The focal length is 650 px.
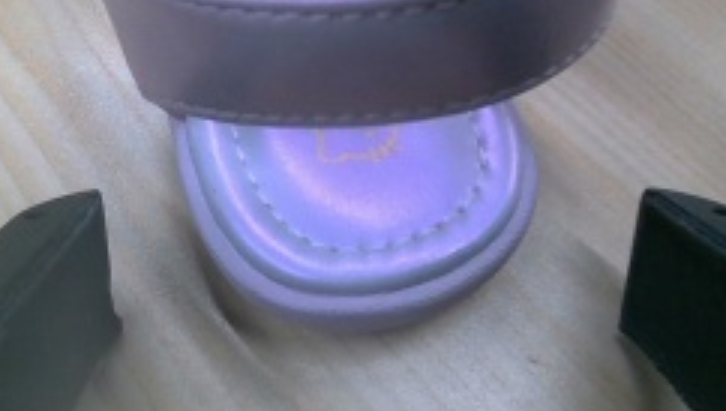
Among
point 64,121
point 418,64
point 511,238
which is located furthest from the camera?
point 64,121

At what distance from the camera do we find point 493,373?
0.100 m

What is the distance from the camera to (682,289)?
0.081 meters

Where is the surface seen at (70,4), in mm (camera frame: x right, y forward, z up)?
(-60, 129, 42)

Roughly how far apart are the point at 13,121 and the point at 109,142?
0.063 feet

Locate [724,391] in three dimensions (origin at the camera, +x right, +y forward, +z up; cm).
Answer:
(4.0, 7.7, -2.1)

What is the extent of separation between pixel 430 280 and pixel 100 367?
5.1 centimetres

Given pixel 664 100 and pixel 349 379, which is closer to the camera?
pixel 349 379

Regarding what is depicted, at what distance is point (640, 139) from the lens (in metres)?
0.122

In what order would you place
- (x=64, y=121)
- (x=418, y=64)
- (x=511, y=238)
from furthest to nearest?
(x=64, y=121), (x=511, y=238), (x=418, y=64)

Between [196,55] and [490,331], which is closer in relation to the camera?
[196,55]

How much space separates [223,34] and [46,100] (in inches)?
2.87

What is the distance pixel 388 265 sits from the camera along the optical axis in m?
0.091

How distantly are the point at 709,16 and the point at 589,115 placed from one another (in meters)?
0.038

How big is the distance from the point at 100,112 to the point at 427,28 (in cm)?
8.0

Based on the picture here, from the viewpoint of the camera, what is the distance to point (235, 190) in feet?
0.310

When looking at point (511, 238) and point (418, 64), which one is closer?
point (418, 64)

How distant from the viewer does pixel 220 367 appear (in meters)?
0.097

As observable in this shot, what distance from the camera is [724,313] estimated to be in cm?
7.5

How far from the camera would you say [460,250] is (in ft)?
0.302

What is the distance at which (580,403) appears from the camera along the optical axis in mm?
99

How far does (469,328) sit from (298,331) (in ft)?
0.087

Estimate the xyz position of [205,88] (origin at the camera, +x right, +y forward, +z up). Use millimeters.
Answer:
(-17, 68, 12)
